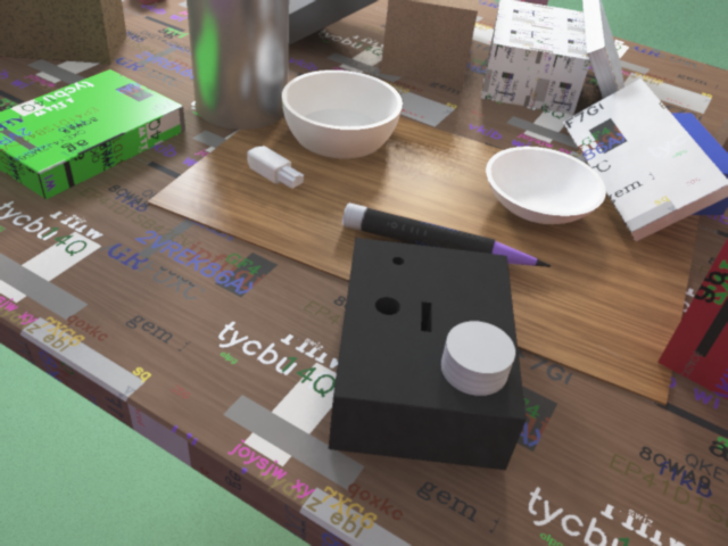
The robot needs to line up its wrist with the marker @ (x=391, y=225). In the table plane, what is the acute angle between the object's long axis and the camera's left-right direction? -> 17 deg.
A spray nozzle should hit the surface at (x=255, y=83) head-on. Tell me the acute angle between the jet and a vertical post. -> 90 deg.
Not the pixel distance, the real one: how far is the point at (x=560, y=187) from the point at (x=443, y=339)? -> 233 mm.
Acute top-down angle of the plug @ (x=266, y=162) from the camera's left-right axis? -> 41 deg.
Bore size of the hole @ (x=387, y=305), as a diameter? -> 14 mm.
